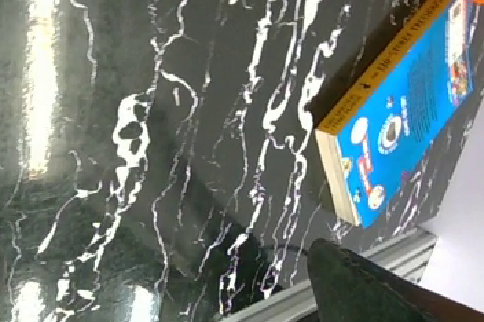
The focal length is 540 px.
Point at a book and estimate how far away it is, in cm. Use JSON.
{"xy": [377, 132], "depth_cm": 45.8}
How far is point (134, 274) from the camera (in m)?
0.351
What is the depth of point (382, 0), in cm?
42.1
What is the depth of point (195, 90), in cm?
32.1
